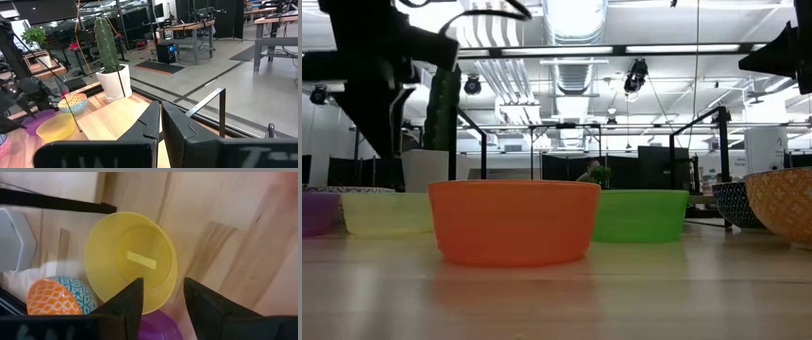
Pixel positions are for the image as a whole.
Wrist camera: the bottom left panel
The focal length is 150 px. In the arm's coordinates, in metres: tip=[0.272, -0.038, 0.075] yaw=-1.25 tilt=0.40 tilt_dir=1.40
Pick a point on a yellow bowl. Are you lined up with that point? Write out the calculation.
Yellow bowl: at (131, 261)
Where the gripper would land: (183, 261)
Offset right in the picture ≈ -0.076 m
Offset up in the picture ≈ -0.004 m
Picture right, in the arm's axes = (cos(yaw), sin(yaw)) = (cos(-1.25), sin(-1.25)) = (0.315, -0.949)
Picture up, in the arm's axes = (-sin(yaw), cos(yaw)) = (0.949, 0.315)
Move = offset right · picture right + offset up · picture up = -0.076 · (0.315, -0.949) + (-0.004) · (0.949, 0.315) = (-0.028, 0.071) m
Goal = tip + move = (0.272, -0.038) + (-0.028, 0.071) = (0.244, 0.033) m
Length of the move = √((-0.028)² + 0.071²) = 0.076 m
Lined up (within 0.02 m)? 0.076 ≥ 0.02, so no
